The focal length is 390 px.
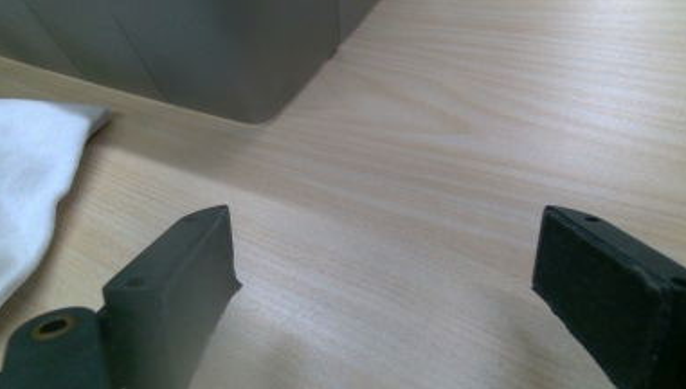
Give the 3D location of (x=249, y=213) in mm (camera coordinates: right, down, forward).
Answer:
(-34, 7, 145)

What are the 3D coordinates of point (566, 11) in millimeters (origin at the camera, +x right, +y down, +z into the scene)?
(120, -98, 209)

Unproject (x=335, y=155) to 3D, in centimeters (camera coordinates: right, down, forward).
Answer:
(-0.3, -1.5, 15.8)

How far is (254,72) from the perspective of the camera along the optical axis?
0.509 ft

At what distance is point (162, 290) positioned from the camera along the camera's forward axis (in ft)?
0.203

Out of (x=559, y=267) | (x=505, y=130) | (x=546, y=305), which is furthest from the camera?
(x=505, y=130)

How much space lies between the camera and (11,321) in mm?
129

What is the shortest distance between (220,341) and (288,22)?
0.402 feet

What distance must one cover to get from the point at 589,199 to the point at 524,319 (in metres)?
0.052

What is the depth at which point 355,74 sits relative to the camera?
7.59 inches

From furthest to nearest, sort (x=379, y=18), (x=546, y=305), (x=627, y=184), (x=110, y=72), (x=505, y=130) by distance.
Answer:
(x=379, y=18) > (x=110, y=72) > (x=505, y=130) > (x=627, y=184) > (x=546, y=305)

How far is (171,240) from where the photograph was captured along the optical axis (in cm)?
7.6

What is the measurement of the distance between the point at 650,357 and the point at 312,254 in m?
0.092

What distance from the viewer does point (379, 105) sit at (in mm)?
176

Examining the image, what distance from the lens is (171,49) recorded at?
153 millimetres

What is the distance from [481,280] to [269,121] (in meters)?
0.112

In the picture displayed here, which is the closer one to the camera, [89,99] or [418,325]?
[418,325]

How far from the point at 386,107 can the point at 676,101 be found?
11.8 centimetres

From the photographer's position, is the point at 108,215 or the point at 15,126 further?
the point at 15,126

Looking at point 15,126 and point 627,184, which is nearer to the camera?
point 627,184

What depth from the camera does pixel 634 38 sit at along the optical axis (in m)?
0.187

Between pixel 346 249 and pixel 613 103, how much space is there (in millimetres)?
128

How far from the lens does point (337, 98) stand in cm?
18.3
